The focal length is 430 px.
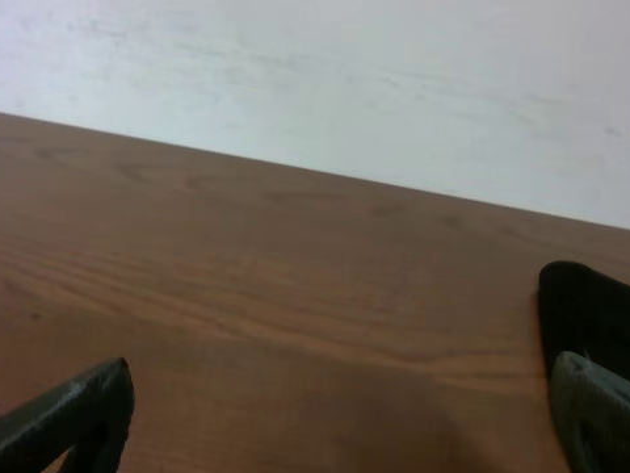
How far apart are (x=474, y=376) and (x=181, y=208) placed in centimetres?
34.6

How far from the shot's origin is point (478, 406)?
0.29m

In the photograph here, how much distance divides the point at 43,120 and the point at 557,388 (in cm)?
75.9

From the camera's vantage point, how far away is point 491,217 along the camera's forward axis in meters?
0.56

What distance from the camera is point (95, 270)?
14.85 inches

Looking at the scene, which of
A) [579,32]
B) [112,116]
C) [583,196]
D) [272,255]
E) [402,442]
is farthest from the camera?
[112,116]

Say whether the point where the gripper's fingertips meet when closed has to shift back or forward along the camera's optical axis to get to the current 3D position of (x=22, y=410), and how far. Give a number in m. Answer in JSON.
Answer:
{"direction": "back", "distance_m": 0.022}

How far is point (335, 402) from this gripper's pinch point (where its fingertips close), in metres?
0.21

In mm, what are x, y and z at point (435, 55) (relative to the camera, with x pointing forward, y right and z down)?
(513, 148, -222)

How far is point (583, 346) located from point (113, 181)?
20.41 inches

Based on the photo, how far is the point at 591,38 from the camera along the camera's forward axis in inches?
18.63

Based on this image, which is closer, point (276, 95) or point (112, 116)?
point (276, 95)

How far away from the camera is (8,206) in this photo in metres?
0.45

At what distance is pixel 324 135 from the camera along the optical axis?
0.59 metres

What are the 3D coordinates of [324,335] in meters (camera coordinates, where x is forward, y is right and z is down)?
(0.339, 0.008, 0.079)

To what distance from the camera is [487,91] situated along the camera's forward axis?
0.52 meters

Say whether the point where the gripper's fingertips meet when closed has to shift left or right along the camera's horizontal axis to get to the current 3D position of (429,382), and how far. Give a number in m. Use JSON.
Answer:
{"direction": "right", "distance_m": 0.080}

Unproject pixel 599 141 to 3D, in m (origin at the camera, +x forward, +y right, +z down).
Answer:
(0.524, 0.366, -0.122)

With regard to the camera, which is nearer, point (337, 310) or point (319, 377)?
point (319, 377)

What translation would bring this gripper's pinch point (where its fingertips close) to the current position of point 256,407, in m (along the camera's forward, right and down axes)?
(0.183, -0.042, 0.077)

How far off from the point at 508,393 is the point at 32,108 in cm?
72.7

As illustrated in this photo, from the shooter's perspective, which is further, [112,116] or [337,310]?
[112,116]

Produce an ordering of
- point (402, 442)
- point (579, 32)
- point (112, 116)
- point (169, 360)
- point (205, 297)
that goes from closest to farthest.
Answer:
1. point (402, 442)
2. point (169, 360)
3. point (205, 297)
4. point (579, 32)
5. point (112, 116)

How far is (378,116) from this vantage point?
56.1cm

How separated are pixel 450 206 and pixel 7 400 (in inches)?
19.61

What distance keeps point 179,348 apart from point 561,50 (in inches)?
20.52

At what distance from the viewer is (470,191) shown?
58.7 centimetres
